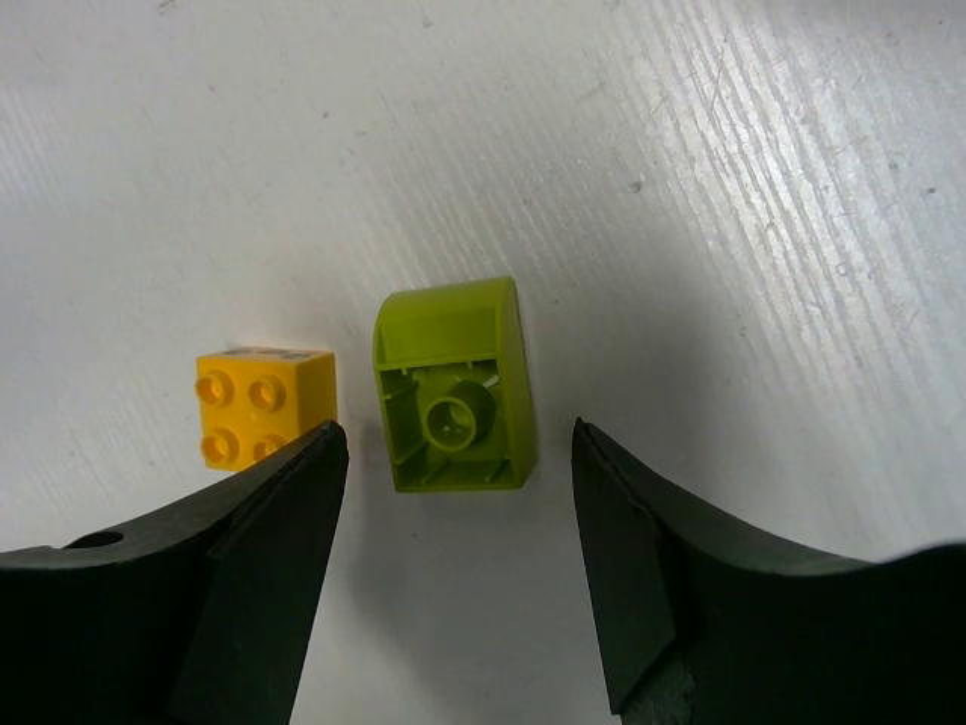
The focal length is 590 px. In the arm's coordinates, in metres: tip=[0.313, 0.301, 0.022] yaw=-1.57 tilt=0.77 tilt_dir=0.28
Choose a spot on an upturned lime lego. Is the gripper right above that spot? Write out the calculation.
Upturned lime lego: at (450, 410)
Where the gripper would land: (458, 437)
Error right in the picture ≈ 0.001 m
Error up in the picture ≈ 0.009 m
Picture right, in the arm's axes = (cos(yaw), sin(yaw)) = (cos(-1.57), sin(-1.57)) = (0.001, -1.000)
Picture up, in the arm's axes = (-sin(yaw), cos(yaw)) = (1.000, 0.001)
Move = error right × picture right + error up × picture up = 0.001 × (0.001, -1.000) + 0.009 × (1.000, 0.001) = (0.009, -0.001) m
New position = tip + move = (0.313, 0.301) + (0.009, -0.001) = (0.322, 0.300) m
Distance to move = √(0.009² + (-0.001)²) = 0.009 m
Lined up (within 0.02 m)? 0.009 < 0.02, so yes
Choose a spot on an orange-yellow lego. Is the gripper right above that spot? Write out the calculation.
Orange-yellow lego: at (260, 405)
Where the gripper would land: (458, 437)
Error right in the picture ≈ -0.051 m
Error up in the picture ≈ 0.007 m
Picture right, in the arm's axes = (cos(yaw), sin(yaw)) = (cos(-1.57), sin(-1.57)) = (0.001, -1.000)
Picture up, in the arm's axes = (-sin(yaw), cos(yaw)) = (1.000, 0.001)
Move = error right × picture right + error up × picture up = -0.051 × (0.001, -1.000) + 0.007 × (1.000, 0.001) = (0.007, 0.051) m
New position = tip + move = (0.313, 0.301) + (0.007, 0.051) = (0.320, 0.352) m
Distance to move = √(0.007² + 0.051²) = 0.051 m
Lined up (within 0.02 m)? 0.051 ≥ 0.02, so no
